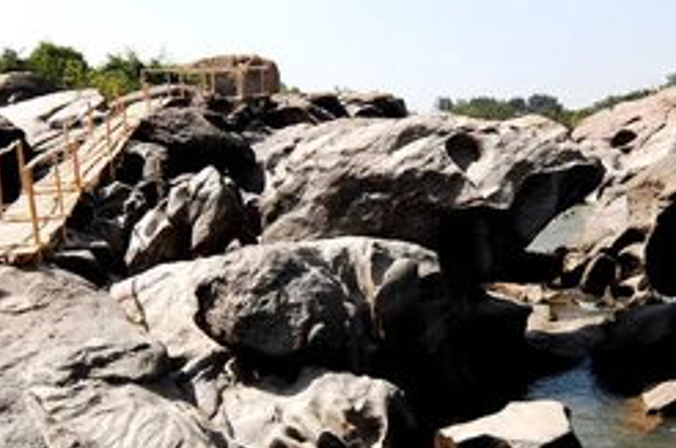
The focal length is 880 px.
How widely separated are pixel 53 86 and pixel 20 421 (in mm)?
33124

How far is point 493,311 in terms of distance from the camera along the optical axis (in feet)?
60.1

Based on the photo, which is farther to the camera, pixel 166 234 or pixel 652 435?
pixel 166 234

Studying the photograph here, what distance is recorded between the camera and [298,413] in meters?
11.7

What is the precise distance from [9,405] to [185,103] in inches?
848

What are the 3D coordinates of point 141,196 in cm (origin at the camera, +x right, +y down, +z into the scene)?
(-442, -60, 2035)

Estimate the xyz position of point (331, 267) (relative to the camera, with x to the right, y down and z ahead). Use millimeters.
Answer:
(-89, 732, 14426)

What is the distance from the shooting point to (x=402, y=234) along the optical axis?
1836 centimetres

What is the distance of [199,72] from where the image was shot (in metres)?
41.4

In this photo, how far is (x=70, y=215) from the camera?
18.7 m

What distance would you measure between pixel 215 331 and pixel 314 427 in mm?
2325

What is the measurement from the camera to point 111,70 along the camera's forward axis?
57.5 meters

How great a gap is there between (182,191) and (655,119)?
155 feet

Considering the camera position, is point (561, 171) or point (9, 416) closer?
point (9, 416)

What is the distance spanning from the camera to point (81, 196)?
64.2 ft

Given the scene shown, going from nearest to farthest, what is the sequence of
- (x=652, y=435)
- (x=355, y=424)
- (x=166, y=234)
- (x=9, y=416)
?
(x=9, y=416) → (x=355, y=424) → (x=652, y=435) → (x=166, y=234)

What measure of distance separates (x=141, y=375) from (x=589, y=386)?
9.95 metres

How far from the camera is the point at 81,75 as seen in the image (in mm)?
53028

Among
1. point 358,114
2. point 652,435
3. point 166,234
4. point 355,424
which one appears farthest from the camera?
point 358,114

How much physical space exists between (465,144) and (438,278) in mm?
5626

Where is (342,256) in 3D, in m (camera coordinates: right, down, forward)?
(0.09, 0.57, 14.79)

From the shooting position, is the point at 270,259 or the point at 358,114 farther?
the point at 358,114

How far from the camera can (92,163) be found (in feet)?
72.1
